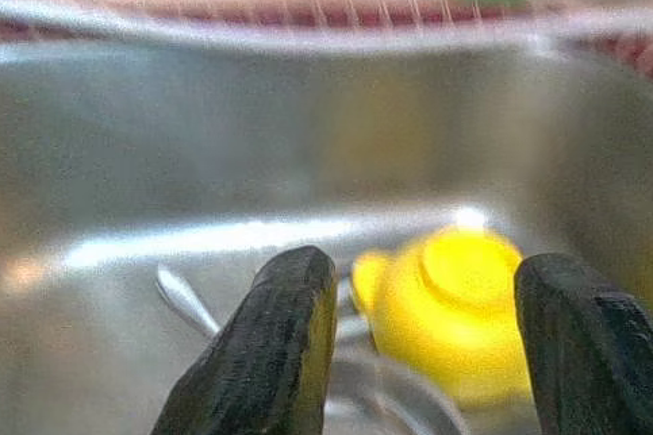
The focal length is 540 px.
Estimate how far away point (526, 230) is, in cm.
38.5
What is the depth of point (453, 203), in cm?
39.3
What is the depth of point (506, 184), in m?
0.38
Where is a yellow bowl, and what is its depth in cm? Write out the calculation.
Location: (436, 299)
Edge pixels: (434, 234), (444, 390)
Size in the image = √((444 - 434)² + (390 - 234)²) = 156 px
Actual size ≈ 9.2 cm
Distance from the camera = focal length · actual size / size in the image = 540 · 9.2 / 156 = 31.8 cm
